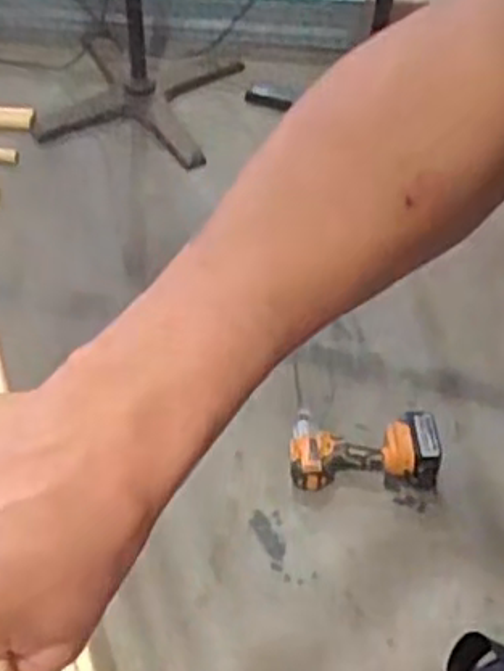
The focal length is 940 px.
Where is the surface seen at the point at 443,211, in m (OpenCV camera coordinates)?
(0.074, -0.048, 0.375)

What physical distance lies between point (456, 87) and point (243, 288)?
0.115m

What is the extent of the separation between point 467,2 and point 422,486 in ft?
4.527

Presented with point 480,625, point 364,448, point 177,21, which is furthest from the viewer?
point 177,21

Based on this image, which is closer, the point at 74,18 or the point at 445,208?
the point at 445,208

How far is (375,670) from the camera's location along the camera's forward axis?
4.772 feet

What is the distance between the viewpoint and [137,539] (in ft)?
1.027

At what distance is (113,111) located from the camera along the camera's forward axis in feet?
7.933

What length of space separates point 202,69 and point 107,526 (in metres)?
2.530

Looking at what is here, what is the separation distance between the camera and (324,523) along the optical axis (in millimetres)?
1630

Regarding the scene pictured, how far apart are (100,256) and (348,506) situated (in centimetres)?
87.5

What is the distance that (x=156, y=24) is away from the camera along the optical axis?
2.721 meters

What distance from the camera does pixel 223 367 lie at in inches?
13.23

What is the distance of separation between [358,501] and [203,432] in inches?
54.24

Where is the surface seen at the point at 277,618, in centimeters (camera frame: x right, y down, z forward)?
(4.2, 46.2, 150.3)

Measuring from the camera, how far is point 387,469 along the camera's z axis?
1.658m

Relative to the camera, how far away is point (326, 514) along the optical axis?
1650mm

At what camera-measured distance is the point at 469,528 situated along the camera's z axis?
161.5 cm

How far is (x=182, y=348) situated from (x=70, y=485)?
0.213 feet

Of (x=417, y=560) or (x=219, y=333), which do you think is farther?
(x=417, y=560)

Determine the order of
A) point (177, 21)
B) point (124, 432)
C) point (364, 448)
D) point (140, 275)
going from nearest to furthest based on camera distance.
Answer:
point (124, 432), point (364, 448), point (140, 275), point (177, 21)

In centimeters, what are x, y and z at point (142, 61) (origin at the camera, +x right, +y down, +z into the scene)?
(-32.0, -78.9, 278.1)

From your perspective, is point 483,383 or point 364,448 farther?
point 483,383
